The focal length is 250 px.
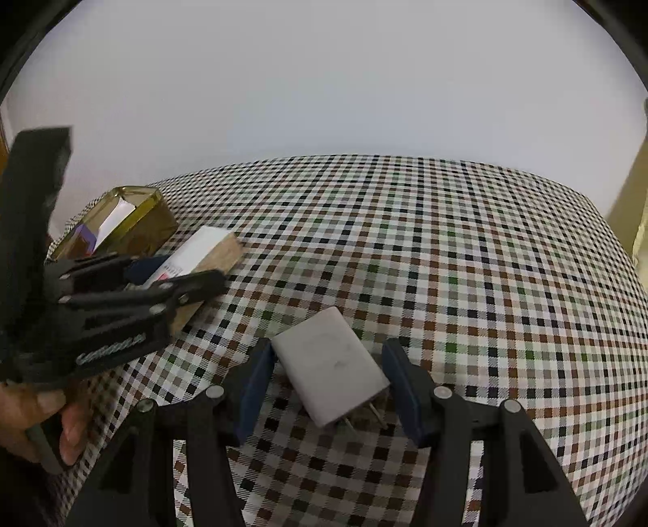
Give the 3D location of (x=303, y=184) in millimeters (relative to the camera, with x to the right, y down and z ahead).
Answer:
(-24, -99, 241)

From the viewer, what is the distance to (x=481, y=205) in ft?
0.622

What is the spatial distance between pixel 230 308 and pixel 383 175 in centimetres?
19.5

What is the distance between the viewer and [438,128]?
260mm

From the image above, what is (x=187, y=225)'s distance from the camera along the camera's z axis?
0.737 feet

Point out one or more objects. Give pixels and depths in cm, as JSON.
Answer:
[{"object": "small white plug charger", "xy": [330, 367], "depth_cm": 10.0}]

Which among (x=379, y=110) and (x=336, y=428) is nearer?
(x=336, y=428)

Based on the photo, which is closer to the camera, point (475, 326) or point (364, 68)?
point (475, 326)

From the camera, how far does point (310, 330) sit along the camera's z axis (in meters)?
0.118

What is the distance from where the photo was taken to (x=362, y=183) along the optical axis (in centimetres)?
23.0

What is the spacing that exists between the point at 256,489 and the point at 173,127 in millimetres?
402

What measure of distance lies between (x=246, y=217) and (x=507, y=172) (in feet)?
1.050

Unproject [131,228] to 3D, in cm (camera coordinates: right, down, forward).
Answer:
(-17.3, -4.7, 16.7)

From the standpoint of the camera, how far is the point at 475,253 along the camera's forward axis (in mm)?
154

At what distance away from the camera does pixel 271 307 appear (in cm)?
15.1

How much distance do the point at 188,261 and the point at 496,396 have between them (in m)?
0.206

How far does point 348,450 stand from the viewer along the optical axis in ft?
0.325

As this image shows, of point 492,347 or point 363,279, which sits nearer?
point 492,347
